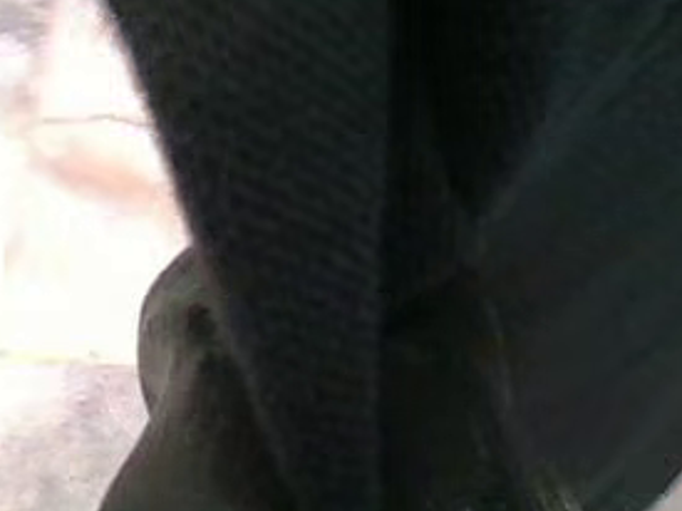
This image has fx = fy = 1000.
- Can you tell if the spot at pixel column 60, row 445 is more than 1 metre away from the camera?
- No
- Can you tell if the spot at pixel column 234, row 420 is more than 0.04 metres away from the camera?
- Yes
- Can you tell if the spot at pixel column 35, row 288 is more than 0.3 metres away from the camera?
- Yes
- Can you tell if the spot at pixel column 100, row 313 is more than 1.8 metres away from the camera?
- No
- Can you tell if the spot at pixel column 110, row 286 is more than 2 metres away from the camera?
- No
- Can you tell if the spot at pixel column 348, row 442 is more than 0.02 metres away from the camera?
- Yes
